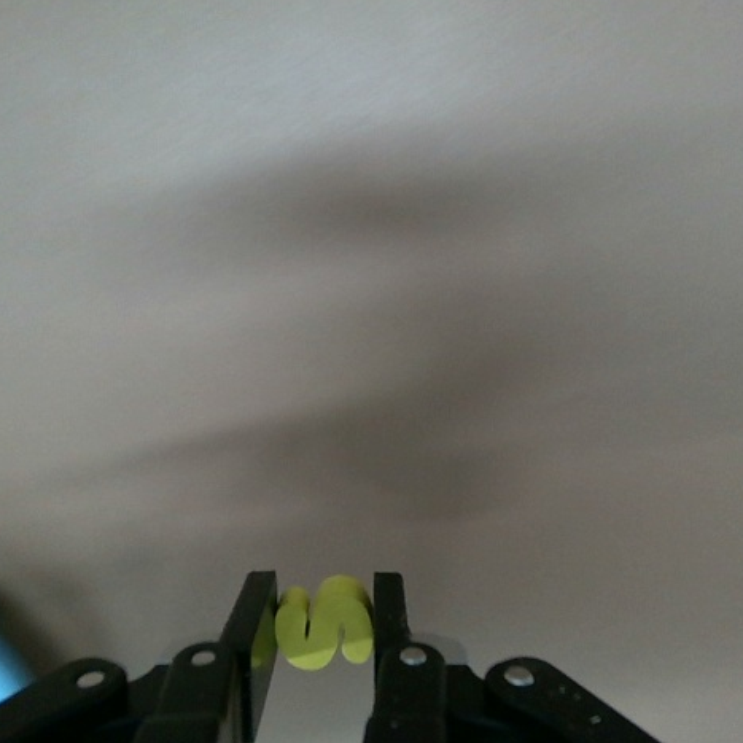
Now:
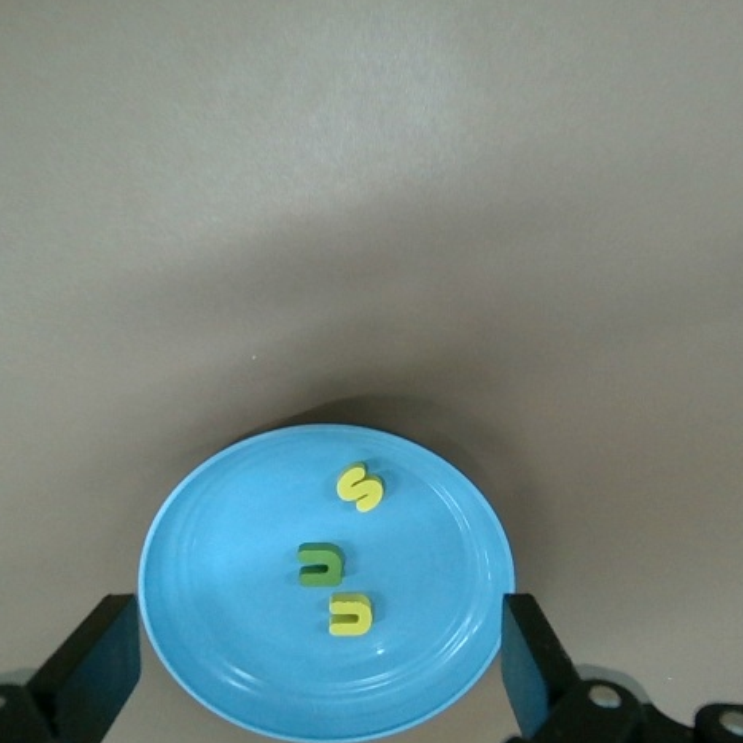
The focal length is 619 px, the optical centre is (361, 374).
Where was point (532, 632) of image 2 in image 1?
on the gripper
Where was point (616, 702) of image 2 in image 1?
on the gripper
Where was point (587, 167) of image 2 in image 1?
[103, 241]
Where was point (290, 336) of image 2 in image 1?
out of view
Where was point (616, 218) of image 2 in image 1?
[154, 311]
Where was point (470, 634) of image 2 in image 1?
out of view
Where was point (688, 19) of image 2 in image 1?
[219, 42]
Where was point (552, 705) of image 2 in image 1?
on the gripper
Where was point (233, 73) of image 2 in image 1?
out of view
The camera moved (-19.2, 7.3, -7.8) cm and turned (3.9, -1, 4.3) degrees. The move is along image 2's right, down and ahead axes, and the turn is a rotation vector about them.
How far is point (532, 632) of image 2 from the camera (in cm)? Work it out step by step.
In image 1: it moves with the camera, so can't triangulate
Depth by eye ~ 12.8 cm
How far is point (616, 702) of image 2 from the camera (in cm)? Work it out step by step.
In image 1: it moves with the camera, so can't triangulate
Depth by eye ~ 10.1 cm
